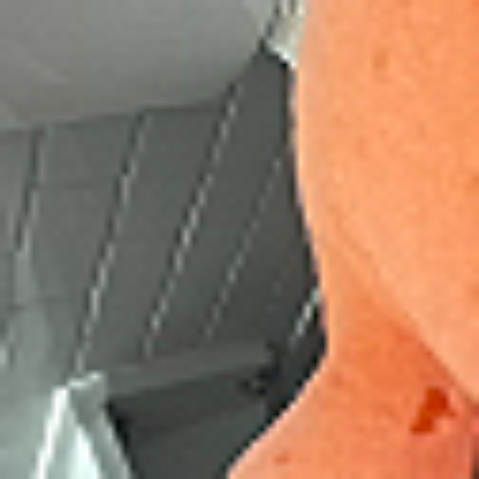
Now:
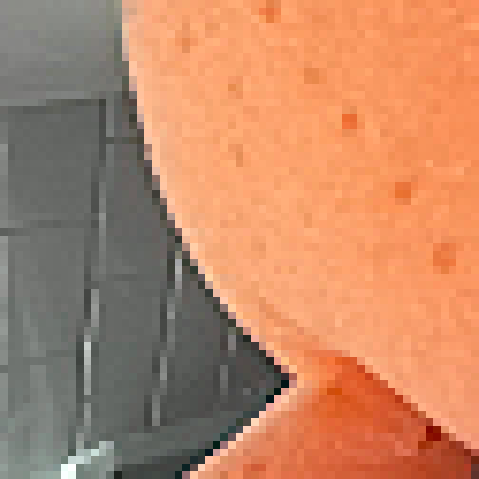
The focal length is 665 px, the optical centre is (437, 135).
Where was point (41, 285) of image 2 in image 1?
[63, 236]
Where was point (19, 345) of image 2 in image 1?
[34, 288]
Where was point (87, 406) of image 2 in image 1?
[87, 343]
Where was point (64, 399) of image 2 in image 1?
[68, 334]
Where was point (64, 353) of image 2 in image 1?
[74, 295]
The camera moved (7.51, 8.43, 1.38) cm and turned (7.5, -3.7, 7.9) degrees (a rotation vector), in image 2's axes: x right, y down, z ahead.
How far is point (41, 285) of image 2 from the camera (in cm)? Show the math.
In image 1: (63, 236)
Lens distortion: small
Corrected for the turn = (63, 236) rotated by (-7.5, 3.7, -7.9) degrees = (129, 370)
Shift in x = 129 − 41 = 88 px
Pixels from centre = 129 − 437 = -308 px
Depth = (focal length × move right − pixels from centre × move ahead) ÷ shift = (665 × 7.51 − (-308) × 1.38) ÷ 88 = (4994.15 − (-425.04)) ÷ 88 = 5419.19 ÷ 88 = 61.6 cm
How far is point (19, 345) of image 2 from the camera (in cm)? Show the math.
In image 1: (34, 288)
Lens distortion: small
Corrected for the turn = (34, 288) rotated by (-7.5, 3.7, -7.9) degrees = (105, 428)
Shift in x = 105 − 19 = 86 px
Pixels from centre = 105 − 437 = -332 px
Depth = (focal length × move right − pixels from centre × move ahead) ÷ shift = (665 × 7.51 − (-332) × 1.38) ÷ 86 = (4994.15 − (-458.16)) ÷ 86 = 5452.31 ÷ 86 = 63.4 cm
